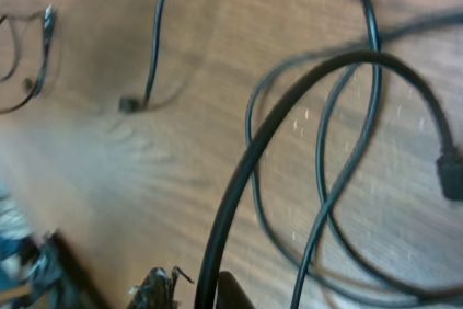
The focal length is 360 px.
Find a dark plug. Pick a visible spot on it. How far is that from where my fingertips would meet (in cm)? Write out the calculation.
Where the fingertips would meet: at (198, 287), depth ≈ 9.5 cm
Dark plug: at (454, 170), depth ≈ 16.7 cm
Forward = object depth - fingertip depth = 16.7 - 9.5 = 7.2 cm
Right of the fingertips ≈ 12.1 cm
Down from the fingertips ≈ -2.9 cm
Distance = √(forward² + right² + down²) = √(7.2² + 12.1² + (-2.9)²) = 14.4 cm
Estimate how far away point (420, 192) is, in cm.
18.2
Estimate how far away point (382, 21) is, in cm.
19.2
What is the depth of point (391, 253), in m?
0.193
